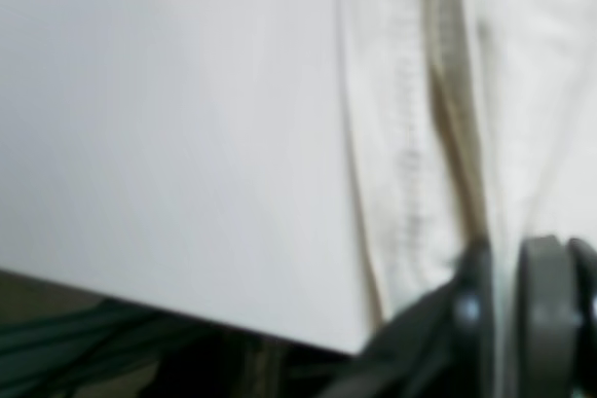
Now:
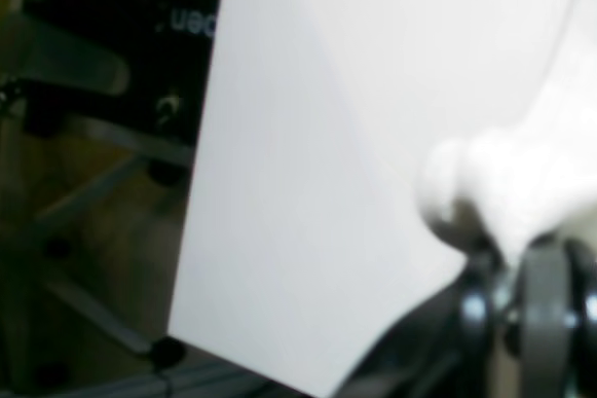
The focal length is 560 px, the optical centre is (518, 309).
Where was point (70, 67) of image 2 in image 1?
out of view
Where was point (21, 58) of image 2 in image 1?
out of view
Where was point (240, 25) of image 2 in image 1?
out of view
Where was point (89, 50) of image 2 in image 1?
out of view
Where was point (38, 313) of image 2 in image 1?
out of view
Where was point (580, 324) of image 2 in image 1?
on the gripper
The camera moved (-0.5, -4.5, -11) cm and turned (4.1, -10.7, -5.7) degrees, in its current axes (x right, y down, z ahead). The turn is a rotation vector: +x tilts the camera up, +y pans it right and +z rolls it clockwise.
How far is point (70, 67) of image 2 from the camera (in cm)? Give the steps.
Match in image 1: out of view, so can't triangulate
Estimated depth ≈ 76.2 cm
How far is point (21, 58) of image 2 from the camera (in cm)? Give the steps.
Match in image 1: out of view, so can't triangulate
Estimated depth ≈ 73.4 cm
